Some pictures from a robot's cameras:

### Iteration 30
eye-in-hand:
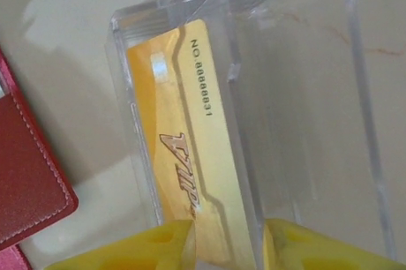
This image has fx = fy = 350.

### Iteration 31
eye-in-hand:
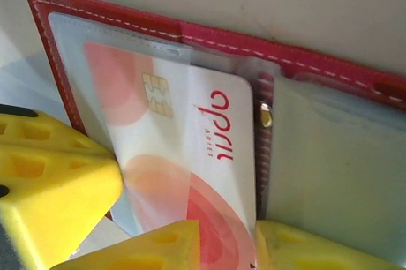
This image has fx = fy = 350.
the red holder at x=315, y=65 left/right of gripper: Right.
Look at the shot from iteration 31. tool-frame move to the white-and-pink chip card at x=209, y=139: Left by 0.01 m, then up by 0.03 m, then forward by 0.00 m.
